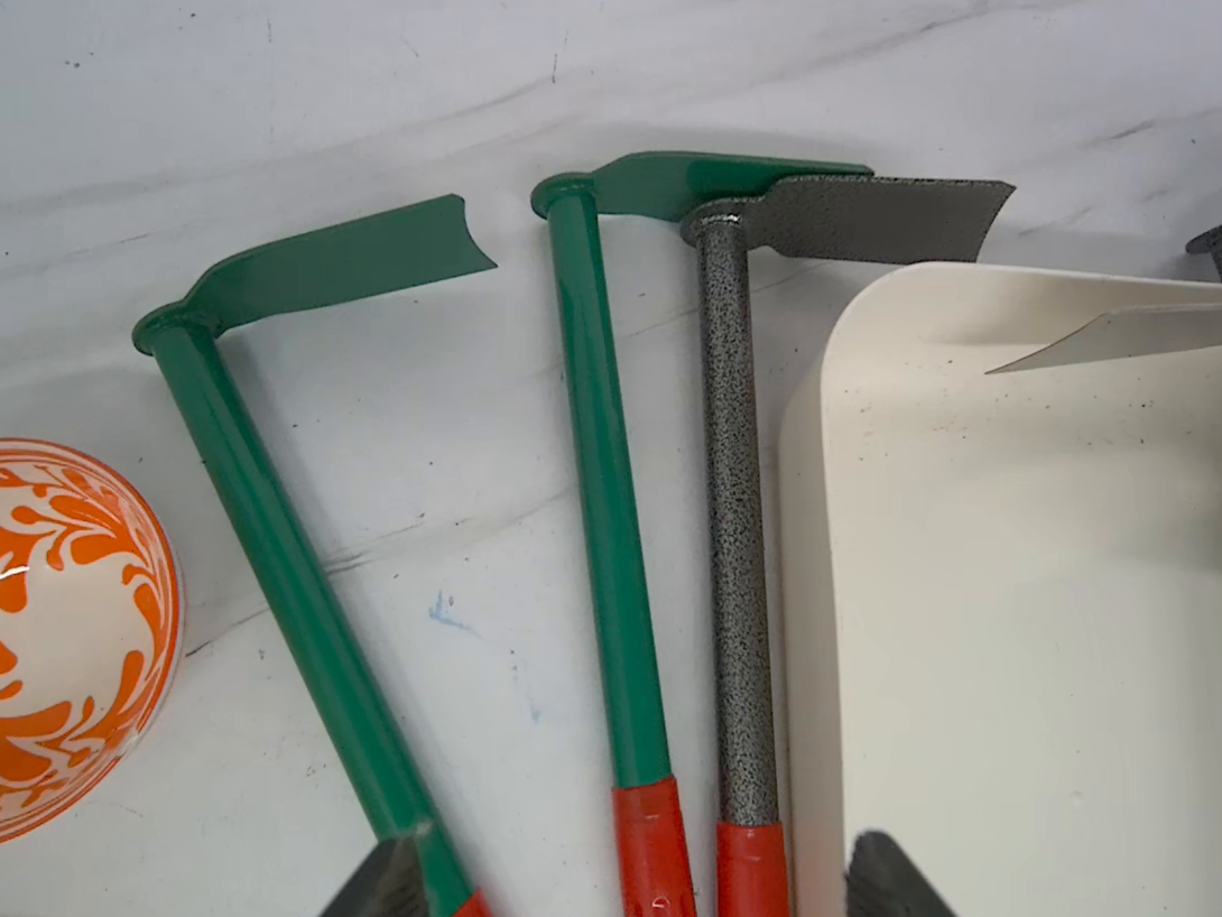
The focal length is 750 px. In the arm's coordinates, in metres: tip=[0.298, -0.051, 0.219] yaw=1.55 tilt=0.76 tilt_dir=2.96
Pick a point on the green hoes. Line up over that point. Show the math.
Green hoes: at (295, 580)
Going straight down, the gripper lands at: (522, 737)
Error right in the picture: about -0.083 m
Error up in the picture: about 0.052 m
Picture right, in the arm's axes = (cos(yaw), sin(yaw)) = (cos(1.55), sin(1.55)) = (0.021, 1.000)
Picture up, in the arm's axes = (-sin(yaw), cos(yaw)) = (-1.000, 0.021)
Move = error right * picture right + error up * picture up = -0.083 * (0.021, 1.000) + 0.052 * (-1.000, 0.021) = (-0.054, -0.082) m
Target = tip + move = (0.298, -0.051) + (-0.054, -0.082) = (0.244, -0.133) m
Distance to move = sqrt((-0.054)^2 + (-0.082)^2) = 0.098 m
Lined up before moving (within 0.02 m)? 0.098 >= 0.02, so no
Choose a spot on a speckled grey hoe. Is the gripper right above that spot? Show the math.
Speckled grey hoe: at (738, 521)
Going straight down, the gripper lands at: (522, 737)
Error right in the picture: about 0.082 m
Error up in the picture: about 0.076 m
Picture right, in the arm's axes = (cos(yaw), sin(yaw)) = (cos(1.55), sin(1.55)) = (0.021, 1.000)
Picture up, in the arm's axes = (-sin(yaw), cos(yaw)) = (-1.000, 0.021)
Move = error right * picture right + error up * picture up = 0.082 * (0.021, 1.000) + 0.076 * (-1.000, 0.021) = (-0.074, 0.084) m
Target = tip + move = (0.298, -0.051) + (-0.074, 0.084) = (0.224, 0.033) m
Distance to move = sqrt((-0.074)^2 + 0.084^2) = 0.112 m
Lined up (within 0.02 m)? 0.112 >= 0.02, so no
